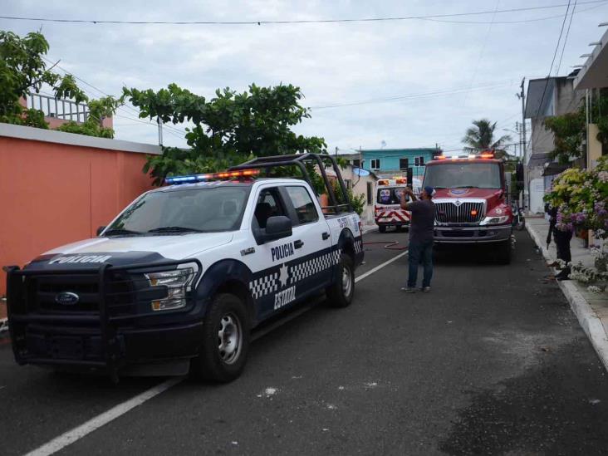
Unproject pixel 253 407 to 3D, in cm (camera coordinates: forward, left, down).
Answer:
(451, 40, 141)

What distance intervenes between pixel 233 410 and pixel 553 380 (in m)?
2.82

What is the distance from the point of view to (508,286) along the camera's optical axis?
10094mm

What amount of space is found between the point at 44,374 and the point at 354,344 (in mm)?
3164

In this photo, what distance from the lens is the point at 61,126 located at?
45.8 ft

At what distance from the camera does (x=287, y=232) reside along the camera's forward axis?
6.07 metres

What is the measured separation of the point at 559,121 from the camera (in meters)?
19.0

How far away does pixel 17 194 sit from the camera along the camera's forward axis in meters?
9.23

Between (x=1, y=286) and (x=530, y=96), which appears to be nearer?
(x=1, y=286)

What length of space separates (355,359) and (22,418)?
301 centimetres

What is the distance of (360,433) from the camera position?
3.98 meters

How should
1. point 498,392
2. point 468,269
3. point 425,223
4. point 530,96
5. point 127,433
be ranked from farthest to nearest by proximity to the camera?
point 530,96 > point 468,269 > point 425,223 > point 498,392 > point 127,433

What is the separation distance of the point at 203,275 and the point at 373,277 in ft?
23.5

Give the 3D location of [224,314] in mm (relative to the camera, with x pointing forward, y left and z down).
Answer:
(5000, 693, 755)

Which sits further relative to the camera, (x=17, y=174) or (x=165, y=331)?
(x=17, y=174)

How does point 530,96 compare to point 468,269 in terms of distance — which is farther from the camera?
point 530,96

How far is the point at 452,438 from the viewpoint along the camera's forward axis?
12.7 feet

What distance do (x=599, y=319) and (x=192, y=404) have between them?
190 inches

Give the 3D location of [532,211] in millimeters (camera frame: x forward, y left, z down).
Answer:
(39844, -15932, -1157)

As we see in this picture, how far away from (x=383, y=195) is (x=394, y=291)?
16610 mm

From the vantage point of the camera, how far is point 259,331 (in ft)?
22.9

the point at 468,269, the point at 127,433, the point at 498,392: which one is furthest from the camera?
the point at 468,269

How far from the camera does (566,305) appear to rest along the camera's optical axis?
8.30m
